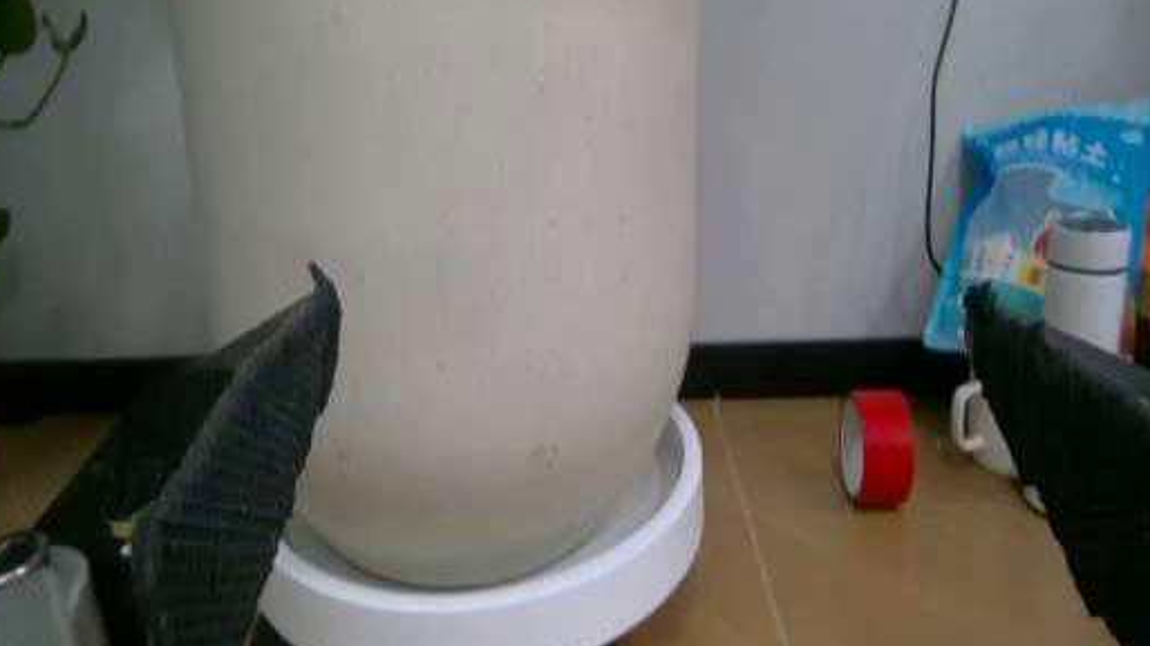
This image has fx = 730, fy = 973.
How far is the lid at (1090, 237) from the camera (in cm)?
66.5
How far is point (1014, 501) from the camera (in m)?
0.760
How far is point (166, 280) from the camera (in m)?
1.026
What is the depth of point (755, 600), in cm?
64.2
